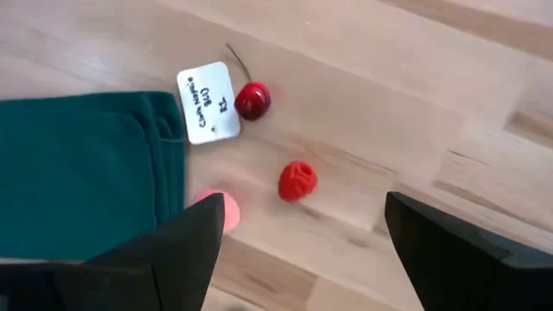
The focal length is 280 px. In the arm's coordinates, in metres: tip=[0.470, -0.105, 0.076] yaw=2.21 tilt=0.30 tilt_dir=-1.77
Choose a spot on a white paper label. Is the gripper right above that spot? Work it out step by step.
White paper label: at (207, 112)
Spot straight below the gripper: (322, 167)
Offset right in the image ≈ -0.075 m
Offset up in the image ≈ 0.036 m
Image right, in the arm's axes = (cos(yaw), sin(yaw)) = (cos(2.21), sin(2.21)) = (-0.597, 0.803)
Image up, in the arm's axes = (-sin(yaw), cos(yaw)) = (-0.803, -0.597)
Move = offset right × image right + offset up × image up = -0.075 × (-0.597, 0.803) + 0.036 × (-0.803, -0.597) = (0.016, -0.082) m
Goal = tip + move = (0.470, -0.105) + (0.016, -0.082) = (0.486, -0.187) m
Distance to move = √(0.016² + (-0.082)²) = 0.084 m
Lined up (within 0.02 m)? 0.084 ≥ 0.02, so no
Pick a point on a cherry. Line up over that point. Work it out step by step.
Cherry: at (252, 100)
Spot straight below the gripper: (322, 167)
Offset right in the image ≈ -0.041 m
Offset up in the image ≈ 0.043 m
Image right, in the arm's axes = (cos(yaw), sin(yaw)) = (cos(2.21), sin(2.21)) = (-0.597, 0.803)
Image up, in the arm's axes = (-sin(yaw), cos(yaw)) = (-0.803, -0.597)
Move = offset right × image right + offset up × image up = -0.041 × (-0.597, 0.803) + 0.043 × (-0.803, -0.597) = (-0.010, -0.059) m
Goal = tip + move = (0.470, -0.105) + (-0.010, -0.059) = (0.460, -0.164) m
Distance to move = √((-0.010)² + (-0.059)²) = 0.060 m
Lined up to begin with (within 0.02 m)? 0.060 ≥ 0.02, so no
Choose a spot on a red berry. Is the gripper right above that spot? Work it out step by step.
Red berry: at (297, 180)
Spot straight below the gripper: (322, 167)
Offset right in the image ≈ -0.013 m
Offset up in the image ≈ -0.005 m
Image right, in the arm's axes = (cos(yaw), sin(yaw)) = (cos(2.21), sin(2.21)) = (-0.597, 0.803)
Image up, in the arm's axes = (-sin(yaw), cos(yaw)) = (-0.803, -0.597)
Move = offset right × image right + offset up × image up = -0.013 × (-0.597, 0.803) + (-0.005) × (-0.803, -0.597) = (0.012, -0.007) m
Goal = tip + move = (0.470, -0.105) + (0.012, -0.007) = (0.482, -0.112) m
Distance to move = √(0.012² + (-0.007)²) = 0.014 m
Lined up (within 0.02 m)? 0.014 < 0.02, so yes
